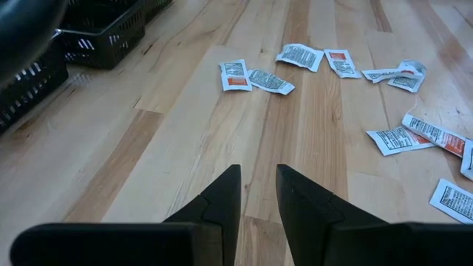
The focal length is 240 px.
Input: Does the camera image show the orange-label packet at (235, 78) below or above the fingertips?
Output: Above.
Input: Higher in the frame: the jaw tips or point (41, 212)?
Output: The jaw tips.
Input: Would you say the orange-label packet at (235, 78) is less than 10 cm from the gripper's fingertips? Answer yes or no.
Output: No.
